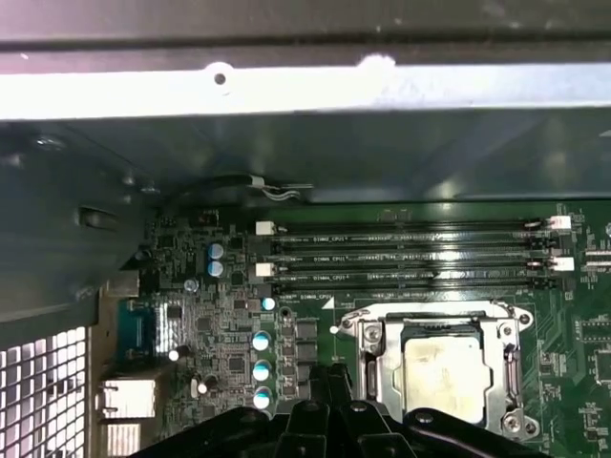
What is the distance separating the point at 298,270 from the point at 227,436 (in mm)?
110

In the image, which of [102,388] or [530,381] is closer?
[102,388]

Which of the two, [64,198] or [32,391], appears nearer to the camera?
[64,198]

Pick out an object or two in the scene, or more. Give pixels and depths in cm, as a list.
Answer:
- cpu (440, 377): 19.1 cm

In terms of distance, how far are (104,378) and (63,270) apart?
0.256ft

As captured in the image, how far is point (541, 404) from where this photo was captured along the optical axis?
0.197 meters

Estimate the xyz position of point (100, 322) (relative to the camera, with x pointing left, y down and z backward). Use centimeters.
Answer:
(9.4, 4.0, -17.2)

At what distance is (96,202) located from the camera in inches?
4.80

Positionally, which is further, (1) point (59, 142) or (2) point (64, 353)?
(2) point (64, 353)

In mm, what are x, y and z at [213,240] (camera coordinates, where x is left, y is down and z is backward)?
(49, 4, -204)

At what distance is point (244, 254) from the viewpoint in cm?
20.3

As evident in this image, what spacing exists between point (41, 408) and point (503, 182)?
20.3 centimetres

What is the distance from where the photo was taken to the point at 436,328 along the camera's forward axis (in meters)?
0.195

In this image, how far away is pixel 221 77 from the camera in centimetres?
5.5

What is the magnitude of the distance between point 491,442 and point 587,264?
6.05 inches

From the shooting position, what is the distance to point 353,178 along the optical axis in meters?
0.160

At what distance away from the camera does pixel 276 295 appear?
7.88 inches

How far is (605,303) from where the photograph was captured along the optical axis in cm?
20.1
